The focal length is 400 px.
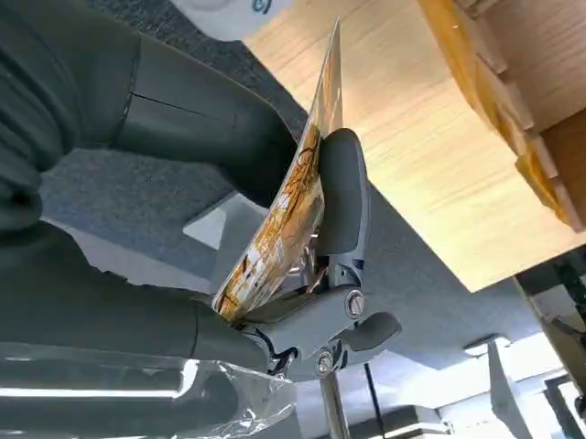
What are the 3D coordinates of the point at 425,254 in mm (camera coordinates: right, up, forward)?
(646, -172, 1899)

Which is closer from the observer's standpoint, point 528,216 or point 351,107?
point 351,107

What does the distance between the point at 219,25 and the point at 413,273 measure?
1993mm

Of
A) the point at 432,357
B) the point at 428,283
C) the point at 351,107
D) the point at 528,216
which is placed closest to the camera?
the point at 351,107

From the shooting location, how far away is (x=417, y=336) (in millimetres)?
2756

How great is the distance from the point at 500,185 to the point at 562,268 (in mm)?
1741

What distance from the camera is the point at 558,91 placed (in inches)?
7.01

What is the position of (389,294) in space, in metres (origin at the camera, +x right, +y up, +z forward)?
(0.537, -0.414, 2.171)

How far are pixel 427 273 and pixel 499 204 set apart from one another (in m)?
1.782

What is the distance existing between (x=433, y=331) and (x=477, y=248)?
2.570 metres

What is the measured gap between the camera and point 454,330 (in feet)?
9.173

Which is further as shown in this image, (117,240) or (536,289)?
(536,289)

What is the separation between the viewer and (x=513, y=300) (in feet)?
8.417

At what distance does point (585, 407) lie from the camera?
146.5cm

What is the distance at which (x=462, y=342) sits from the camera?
3047 mm

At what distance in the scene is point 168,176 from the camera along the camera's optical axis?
125.6 cm

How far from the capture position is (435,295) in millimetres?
2283

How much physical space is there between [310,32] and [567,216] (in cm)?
15.5

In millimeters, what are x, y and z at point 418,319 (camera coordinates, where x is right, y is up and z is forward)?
(819, -652, 2527)

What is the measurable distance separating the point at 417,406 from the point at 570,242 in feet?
15.536

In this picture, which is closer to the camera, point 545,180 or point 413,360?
point 545,180

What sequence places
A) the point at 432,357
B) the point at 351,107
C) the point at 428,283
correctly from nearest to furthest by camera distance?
the point at 351,107, the point at 428,283, the point at 432,357

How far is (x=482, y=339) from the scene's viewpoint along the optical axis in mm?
3082
